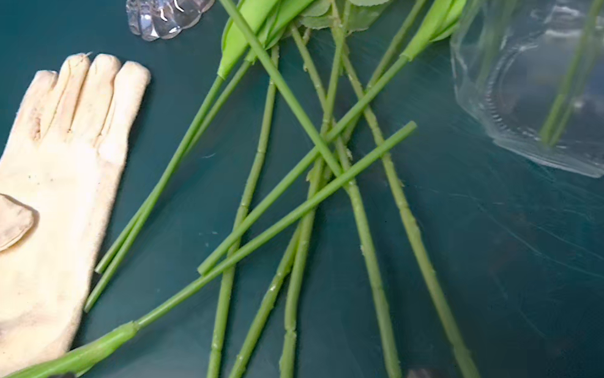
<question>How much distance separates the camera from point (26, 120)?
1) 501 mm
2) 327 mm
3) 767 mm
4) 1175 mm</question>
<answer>2</answer>
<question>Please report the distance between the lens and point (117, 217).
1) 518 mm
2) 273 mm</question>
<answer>2</answer>
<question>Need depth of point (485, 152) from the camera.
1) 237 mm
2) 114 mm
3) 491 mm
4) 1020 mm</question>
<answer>1</answer>
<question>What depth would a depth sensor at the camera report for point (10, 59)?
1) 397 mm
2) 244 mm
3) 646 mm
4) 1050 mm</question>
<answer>1</answer>
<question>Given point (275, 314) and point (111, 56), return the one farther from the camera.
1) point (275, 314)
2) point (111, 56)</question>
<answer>2</answer>
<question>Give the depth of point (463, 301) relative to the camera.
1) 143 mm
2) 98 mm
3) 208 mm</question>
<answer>3</answer>
